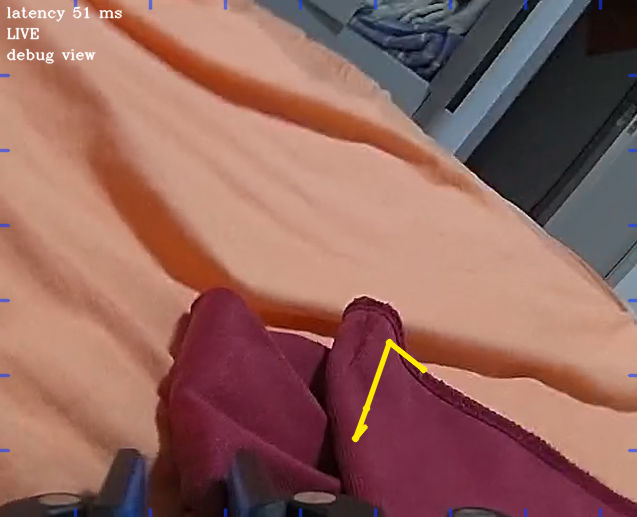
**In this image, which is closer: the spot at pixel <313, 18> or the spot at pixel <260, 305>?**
the spot at pixel <260, 305>

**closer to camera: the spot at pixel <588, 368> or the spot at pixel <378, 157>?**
the spot at pixel <588, 368>

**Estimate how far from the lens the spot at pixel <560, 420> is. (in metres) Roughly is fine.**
about 0.43 m

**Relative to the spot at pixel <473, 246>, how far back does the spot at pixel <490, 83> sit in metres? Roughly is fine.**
about 2.24 m

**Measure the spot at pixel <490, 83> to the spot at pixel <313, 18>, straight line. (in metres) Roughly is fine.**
about 0.75 m

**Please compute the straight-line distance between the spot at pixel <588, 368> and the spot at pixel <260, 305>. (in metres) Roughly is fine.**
about 0.32 m

